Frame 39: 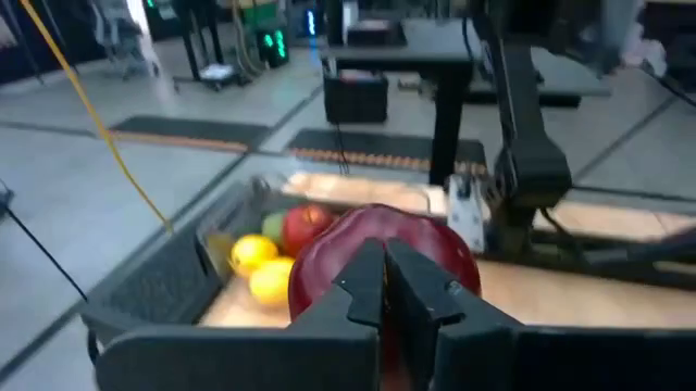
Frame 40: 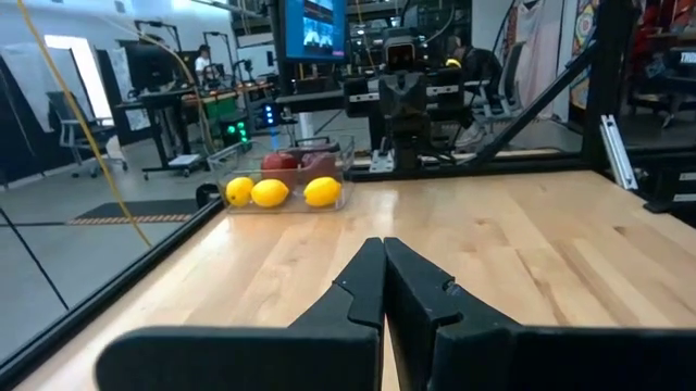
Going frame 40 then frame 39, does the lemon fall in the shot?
Yes
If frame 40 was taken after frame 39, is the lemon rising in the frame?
Yes
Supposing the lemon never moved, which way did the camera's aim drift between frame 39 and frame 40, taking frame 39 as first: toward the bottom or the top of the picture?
The bottom
